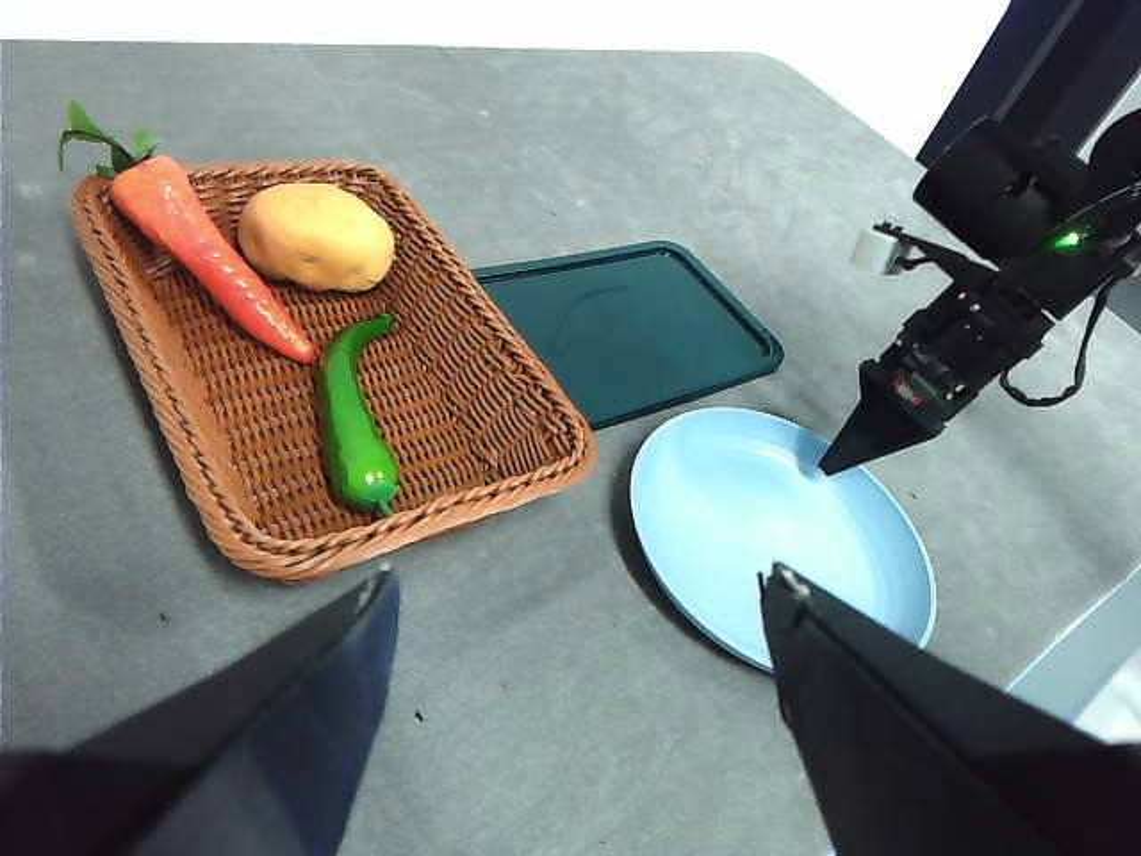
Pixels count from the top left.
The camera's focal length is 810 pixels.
1. Could you tell me the width of the rounded yellow-orange fruit? Give it in m. Return JSON.
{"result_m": 0.091}
2. Tell me the distance from the viewpoint to the rounded yellow-orange fruit. Give it in m. Return JSON.
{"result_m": 0.485}
3. distance the orange-red carrot @ (205,255) and the rounded yellow-orange fruit @ (318,234)
Give it in m. Return JSON.
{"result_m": 0.064}
4. How much distance separates the camera from the orange-red carrot? Give it in m. Return JSON.
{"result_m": 0.452}
